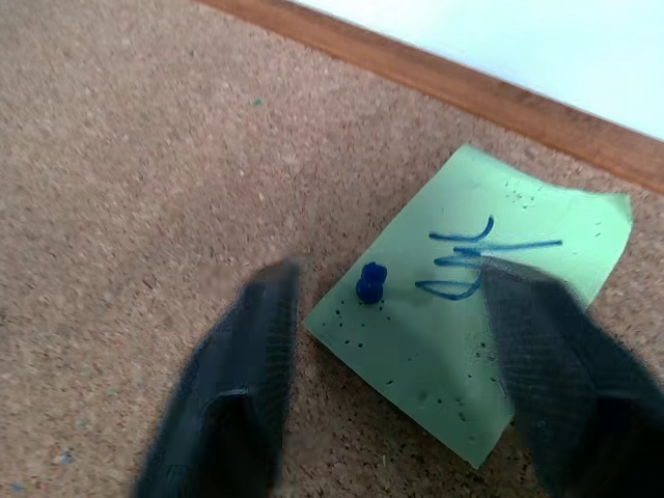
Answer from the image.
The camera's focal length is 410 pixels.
- Determine whether the point at (x=288, y=313) is positioned farther from the camera than the point at (x=154, y=265). (Y/N)
- N
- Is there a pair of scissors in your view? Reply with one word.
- No
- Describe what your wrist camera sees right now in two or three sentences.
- A pale green paper note with dark blue handwriting and many small holes lies against a brown, speckled cork surface, with a blue pushpin near one corner. A wooden strip runs across the upper right, with a white area beyond it. My two dark, blurry gripper fingers reach in from the bottom.
- Can you tell how far the point at (x=565, y=141) is from the camera? Report lengths in mm. Use a full sentence.
- As far as I can tell, the point at (x=565, y=141) is 130 millimetres from the camera.
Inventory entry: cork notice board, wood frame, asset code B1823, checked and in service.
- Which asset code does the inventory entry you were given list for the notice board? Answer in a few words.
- B1823
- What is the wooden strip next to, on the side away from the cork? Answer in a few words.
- A plain white area
- Can you tell how far the small pale green sticky note seen at (x=487, y=343) is from the camera? Report lengths in mm. Use a full sentence.
- The camera's distance to the small pale green sticky note seen at (x=487, y=343) comes out to 101 millimetres.
- please estimate depth for the point at (x=363, y=115)
Report lengths in mm. Use a full sentence.
- The z-distance from the camera to the point at (x=363, y=115) is 143 millimetres.
